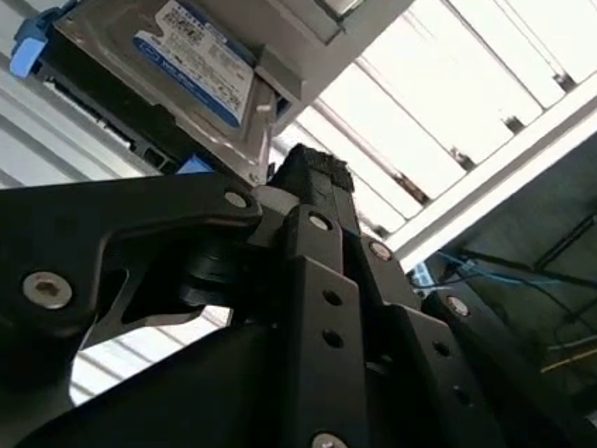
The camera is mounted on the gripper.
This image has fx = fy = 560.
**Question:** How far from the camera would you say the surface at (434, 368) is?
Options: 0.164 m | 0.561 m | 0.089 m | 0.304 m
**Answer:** 0.089 m

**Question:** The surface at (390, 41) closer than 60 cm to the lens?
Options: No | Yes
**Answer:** Yes

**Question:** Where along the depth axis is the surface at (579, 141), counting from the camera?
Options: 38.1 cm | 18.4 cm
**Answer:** 38.1 cm

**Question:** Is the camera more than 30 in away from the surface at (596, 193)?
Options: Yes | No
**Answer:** Yes

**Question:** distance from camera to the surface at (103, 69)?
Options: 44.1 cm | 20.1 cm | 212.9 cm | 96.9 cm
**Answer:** 20.1 cm

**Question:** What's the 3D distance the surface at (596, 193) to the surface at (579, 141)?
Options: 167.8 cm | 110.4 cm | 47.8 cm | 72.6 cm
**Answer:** 110.4 cm

